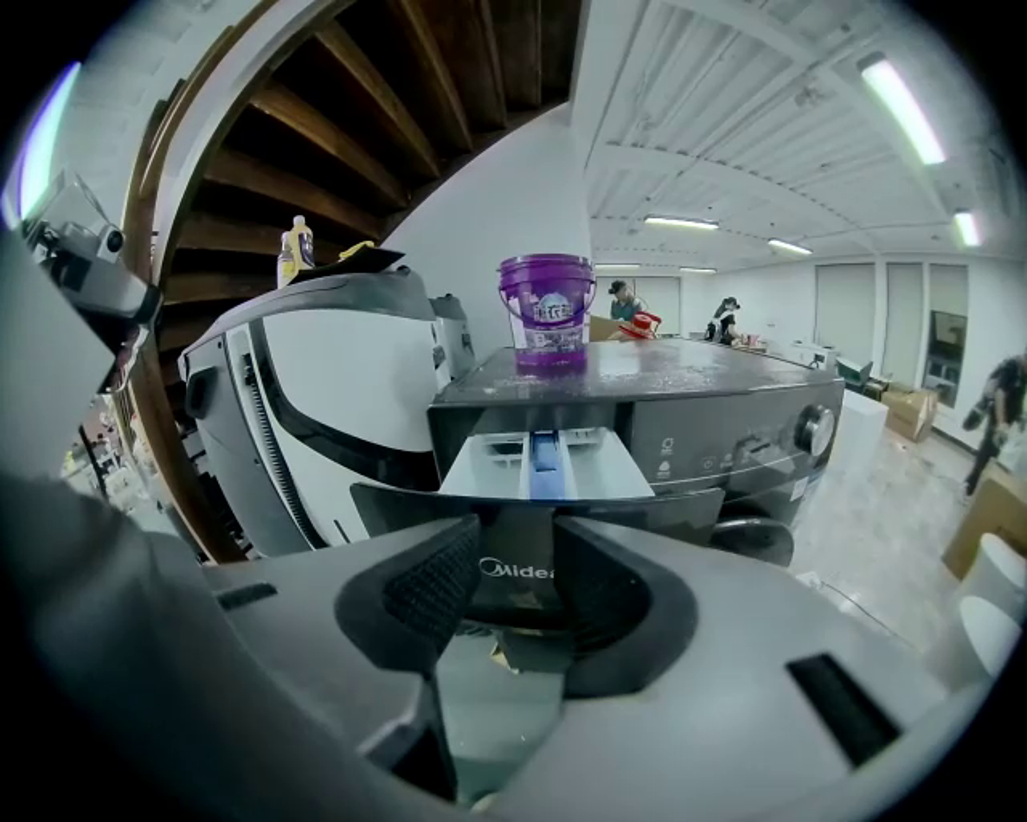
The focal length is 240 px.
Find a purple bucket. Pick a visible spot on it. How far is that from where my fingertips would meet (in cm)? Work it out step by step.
Where the fingertips would meet: at (503, 517), depth ≈ 10.7 cm
Purple bucket: at (548, 292), depth ≈ 36.0 cm
Forward = object depth − fingertip depth = 36.0 − 10.7 = 25.3 cm
Right of the fingertips ≈ 5.4 cm
Down from the fingertips ≈ -22.9 cm
Total distance = √(forward² + right² + down²) = √(25.3² + 5.4² + (-22.9)²) = 34.5 cm
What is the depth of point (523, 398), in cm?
23.5
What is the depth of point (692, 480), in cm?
22.6
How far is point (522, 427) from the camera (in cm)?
23.8
